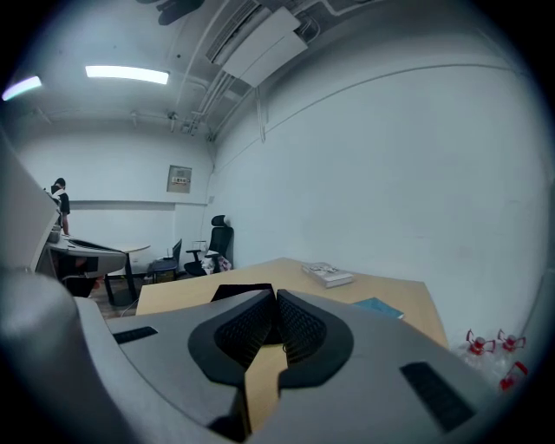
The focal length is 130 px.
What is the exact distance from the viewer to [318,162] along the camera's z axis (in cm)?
90.6

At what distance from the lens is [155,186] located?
1.865m

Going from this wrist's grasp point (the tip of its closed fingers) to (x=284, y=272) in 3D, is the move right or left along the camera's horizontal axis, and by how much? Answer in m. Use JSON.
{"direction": "right", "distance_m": 0.062}

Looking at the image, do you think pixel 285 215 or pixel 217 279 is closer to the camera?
pixel 217 279

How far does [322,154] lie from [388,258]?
825 millimetres

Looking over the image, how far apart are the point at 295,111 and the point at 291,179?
74.9 centimetres

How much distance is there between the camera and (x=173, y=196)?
6.977ft

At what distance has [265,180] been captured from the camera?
1.348 meters

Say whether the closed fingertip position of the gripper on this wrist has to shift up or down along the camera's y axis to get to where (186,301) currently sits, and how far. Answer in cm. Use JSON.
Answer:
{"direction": "down", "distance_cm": 23.6}

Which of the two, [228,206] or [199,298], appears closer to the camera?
[199,298]

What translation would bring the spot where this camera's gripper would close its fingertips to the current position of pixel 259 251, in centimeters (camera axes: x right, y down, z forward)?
(-15.7, 24.6, 129.1)

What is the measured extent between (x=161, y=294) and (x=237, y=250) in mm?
1375

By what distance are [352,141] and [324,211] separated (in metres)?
0.519

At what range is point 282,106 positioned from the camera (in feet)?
3.989

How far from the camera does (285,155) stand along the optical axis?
1149 millimetres

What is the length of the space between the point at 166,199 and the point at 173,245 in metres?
0.888

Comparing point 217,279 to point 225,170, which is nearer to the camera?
point 217,279

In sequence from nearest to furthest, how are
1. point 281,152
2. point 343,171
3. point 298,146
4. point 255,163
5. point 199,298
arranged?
point 199,298, point 343,171, point 298,146, point 281,152, point 255,163

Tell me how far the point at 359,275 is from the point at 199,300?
0.792 metres

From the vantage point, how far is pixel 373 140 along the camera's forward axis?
617 millimetres

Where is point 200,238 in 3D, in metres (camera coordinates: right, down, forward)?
(-1.544, 0.319, 2.506)

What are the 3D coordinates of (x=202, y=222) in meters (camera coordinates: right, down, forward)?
(-1.515, -0.026, 2.535)

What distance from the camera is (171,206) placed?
83.57 inches

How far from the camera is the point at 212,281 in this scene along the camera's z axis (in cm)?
58.8

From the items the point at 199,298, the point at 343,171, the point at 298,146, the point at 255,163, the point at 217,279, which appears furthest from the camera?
the point at 255,163

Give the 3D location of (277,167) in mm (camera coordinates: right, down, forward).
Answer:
(31, -548, 1219)

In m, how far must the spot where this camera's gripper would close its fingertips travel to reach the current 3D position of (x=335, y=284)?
0.560
